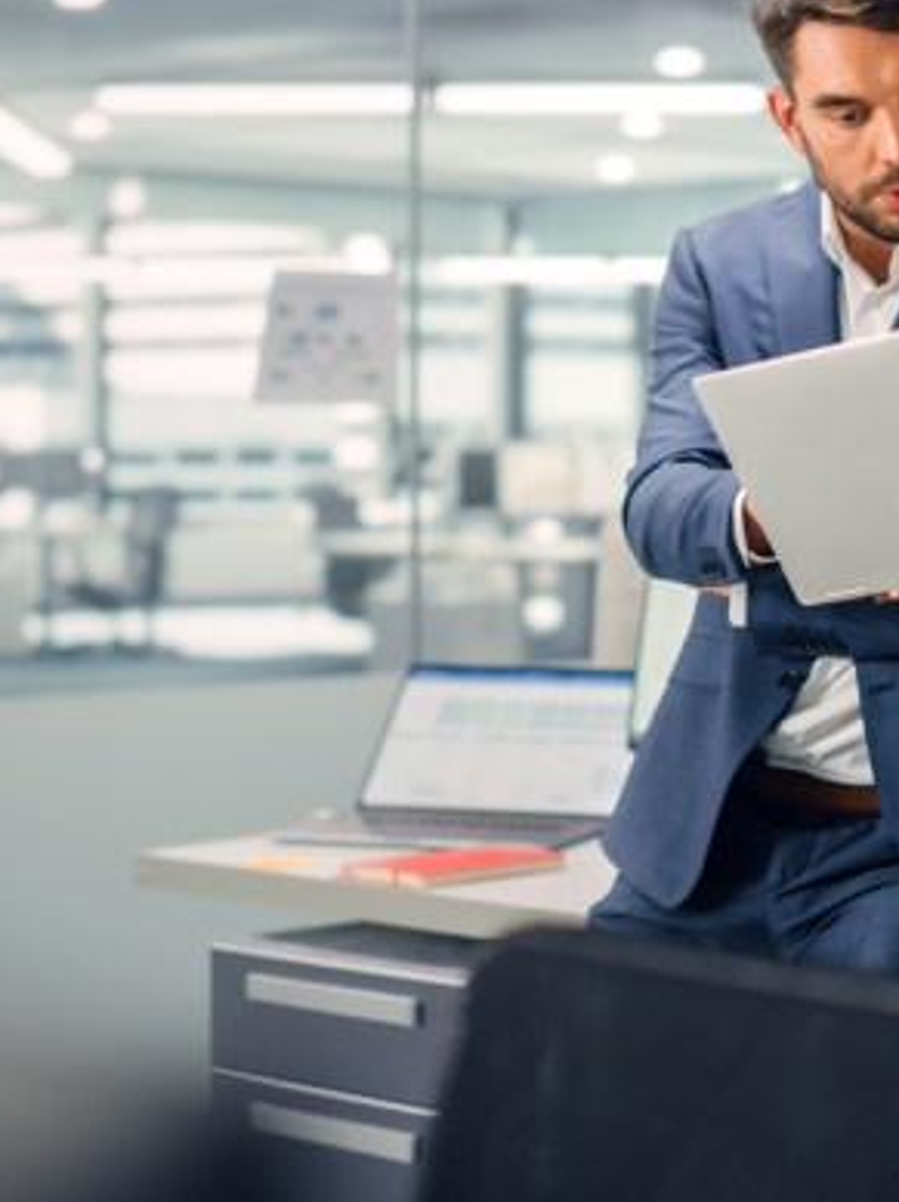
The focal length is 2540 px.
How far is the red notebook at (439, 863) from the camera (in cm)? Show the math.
Edge pixels: (345, 878), (563, 850)
Physical span ≈ 24.4 cm
Apparent span = √((563 - 345)² + (878 - 850)²) = 220 px
Distance from the camera = focal length × physical span / apparent span = 2540 × 24.4 / 220 = 281.7 cm
